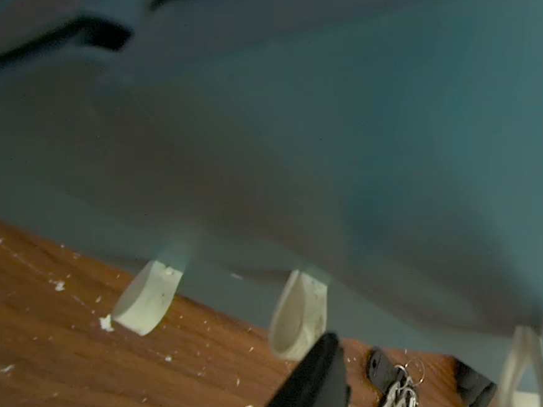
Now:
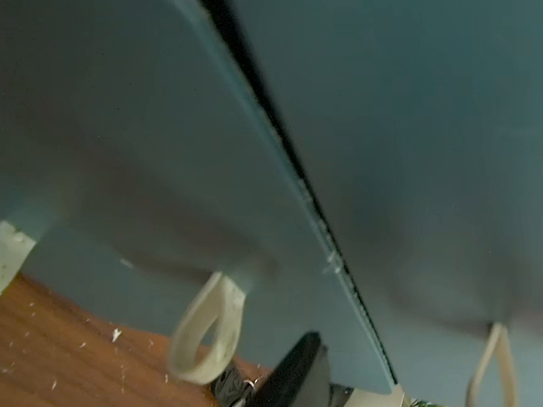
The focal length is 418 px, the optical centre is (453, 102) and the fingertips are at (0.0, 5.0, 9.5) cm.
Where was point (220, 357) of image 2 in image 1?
[311, 338]
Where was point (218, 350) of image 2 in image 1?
[307, 332]
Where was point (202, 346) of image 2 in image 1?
[297, 330]
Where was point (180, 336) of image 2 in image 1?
[276, 325]
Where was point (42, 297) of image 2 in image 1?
[211, 315]
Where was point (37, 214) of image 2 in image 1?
[177, 253]
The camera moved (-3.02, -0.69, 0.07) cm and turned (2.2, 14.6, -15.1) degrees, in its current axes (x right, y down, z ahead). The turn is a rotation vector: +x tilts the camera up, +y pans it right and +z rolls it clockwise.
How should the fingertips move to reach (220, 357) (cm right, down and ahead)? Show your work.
In image 1: (311, 338)
Lens distortion: small
Corrected for the turn = (311, 338) rotated by (-2.2, -14.6, 15.1) degrees = (100, 330)
Shift in x = 100 - 220 = -120 px
Pixels from centre = 100 - 453 = -353 px
Depth = (focal length * move right - pixels from centre * move ahead) / shift = (418 * (-3.02) - (-353) * 0.07) / (-120) = (-1262.36 - (-24.71)) / (-120) = -1237.65 / (-120) = 10.3 cm
Right of the camera: about -5.8 cm
Down from the camera: about 5.8 cm
Offset = (right, down, depth) - fingertips = (-5.8, 5.8, 10.3) - (0.0, 5.0, 9.5) = (-5.8, 0.8, 0.8) cm
Between the fingers? no
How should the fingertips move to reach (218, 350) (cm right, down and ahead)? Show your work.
In image 1: (307, 332)
Lens distortion: small
Corrected for the turn = (307, 332) rotated by (-2.2, -14.6, 15.1) degrees = (96, 322)
Shift in x = 96 - 218 = -122 px
Pixels from centre = 96 - 453 = -357 px
Depth = (focal length * move right - pixels from centre * move ahead) / shift = (418 * (-3.02) - (-357) * 0.07) / (-122) = (-1262.36 - (-24.99)) / (-122) = -1237.37 / (-122) = 10.1 cm
Right of the camera: about -5.6 cm
Down from the camera: about 5.5 cm
Offset = (right, down, depth) - fingertips = (-5.6, 5.5, 10.1) - (0.0, 5.0, 9.5) = (-5.6, 0.5, 0.6) cm
Between the fingers? no
